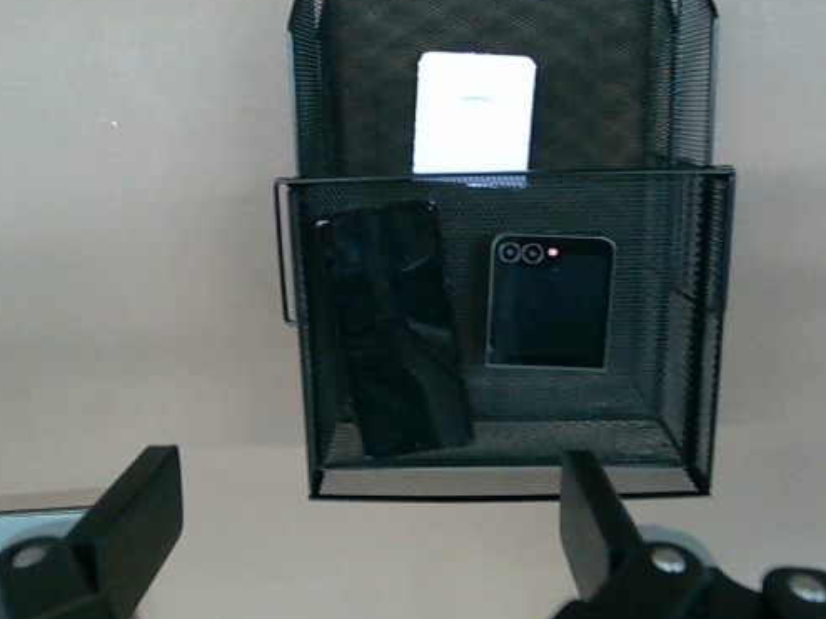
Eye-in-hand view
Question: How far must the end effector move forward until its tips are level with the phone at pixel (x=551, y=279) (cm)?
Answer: ~21.5 centimeters.

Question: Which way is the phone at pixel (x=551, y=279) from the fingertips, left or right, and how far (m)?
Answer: Right 0.090 meters.

